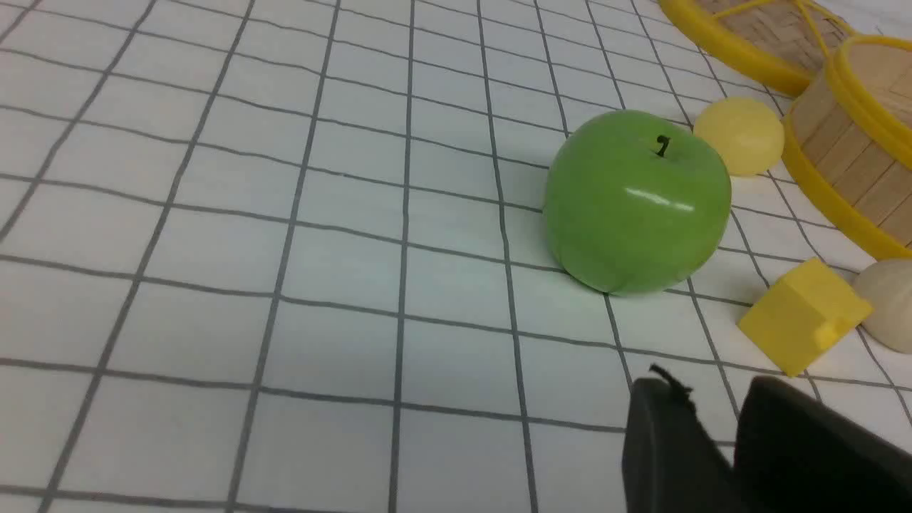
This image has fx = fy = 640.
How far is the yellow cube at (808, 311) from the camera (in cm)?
28.4
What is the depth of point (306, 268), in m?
0.249
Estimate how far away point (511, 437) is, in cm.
22.4
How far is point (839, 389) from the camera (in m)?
0.293
